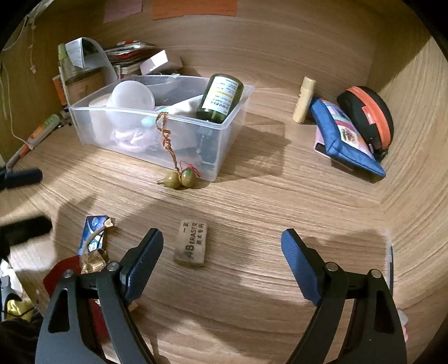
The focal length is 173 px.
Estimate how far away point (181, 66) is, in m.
0.309
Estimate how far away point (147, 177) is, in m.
0.183
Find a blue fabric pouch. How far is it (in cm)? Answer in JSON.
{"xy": [344, 137], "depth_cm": 18.4}
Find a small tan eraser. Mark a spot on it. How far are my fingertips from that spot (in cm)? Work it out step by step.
Where the fingertips would meet: at (222, 234), depth ~ 12.9 cm
Small tan eraser: at (192, 242), depth ~ 12.7 cm
Forward = object depth - fingertip depth = 12.7 - 12.9 = -0.2 cm
Right of the fingertips ~ -2.3 cm
Down from the fingertips ~ 0.7 cm
Distance = sqrt(forward**2 + right**2 + down**2) = sqrt((-0.2)**2 + (-2.3)**2 + 0.7**2) = 2.4 cm
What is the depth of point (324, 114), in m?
0.228
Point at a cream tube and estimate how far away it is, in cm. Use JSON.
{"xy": [303, 100], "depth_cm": 27.0}
